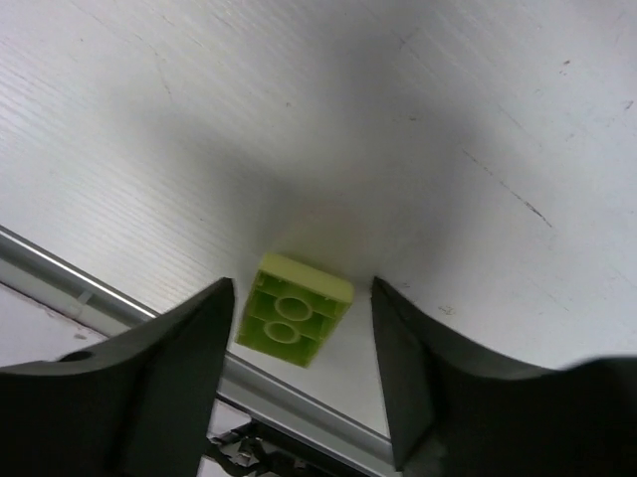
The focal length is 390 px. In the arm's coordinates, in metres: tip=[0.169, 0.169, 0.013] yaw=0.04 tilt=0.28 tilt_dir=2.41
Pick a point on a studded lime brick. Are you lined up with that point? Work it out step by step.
Studded lime brick: at (297, 303)
Where the gripper would land: (302, 287)
Offset right in the image ≈ 0.001 m
Offset up in the image ≈ 0.005 m, after correcting for the viewing angle (in raw pixels, the point is below the landing spot)
Image right, in the arm's axes = (cos(yaw), sin(yaw)) = (cos(0.04), sin(0.04)) = (0.999, 0.040)
Image up, in the arm's axes = (-sin(yaw), cos(yaw)) = (-0.040, 0.999)
Move = offset right × image right + offset up × image up = 0.001 × (0.999, 0.040) + 0.005 × (-0.040, 0.999) = (0.001, 0.005) m
Target = tip + move = (0.169, 0.169) + (0.001, 0.005) = (0.170, 0.174) m
Length of the move = √(0.001² + 0.005²) = 0.005 m
Lined up (within 0.02 m)? 0.005 < 0.02, so yes
